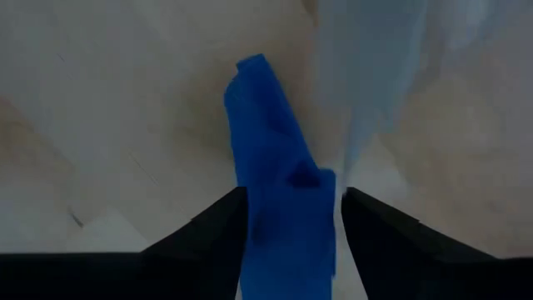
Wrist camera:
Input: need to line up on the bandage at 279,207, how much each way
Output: left: 7 millimetres, down: 7 millimetres
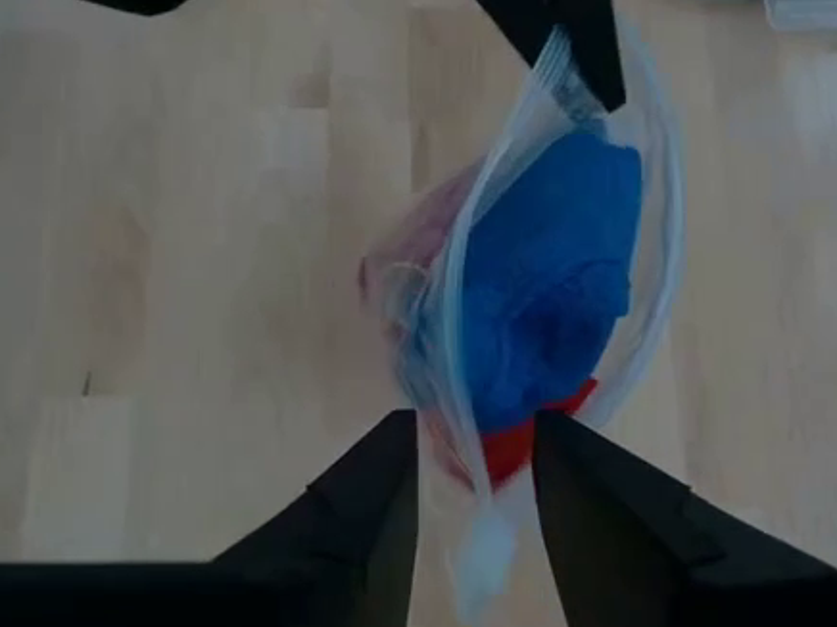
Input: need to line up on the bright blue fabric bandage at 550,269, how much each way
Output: right: 15 millimetres, up: 25 millimetres
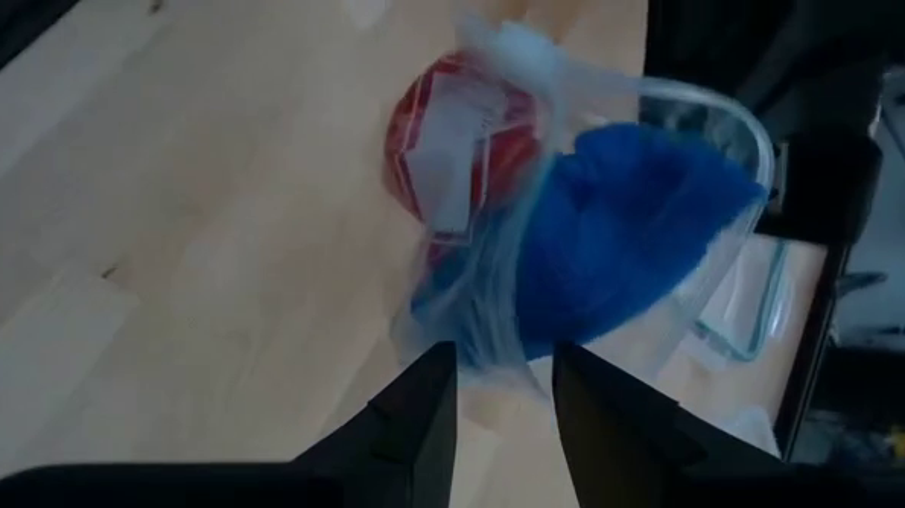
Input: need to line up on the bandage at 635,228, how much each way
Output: right: 29 millimetres, up: 27 millimetres
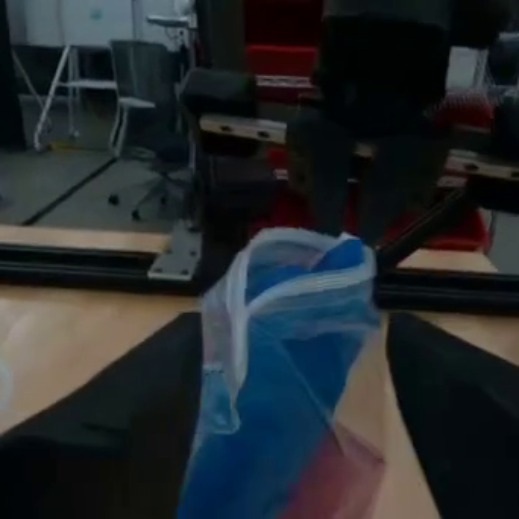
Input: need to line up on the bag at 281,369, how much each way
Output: left: 3 millimetres, down: 16 millimetres
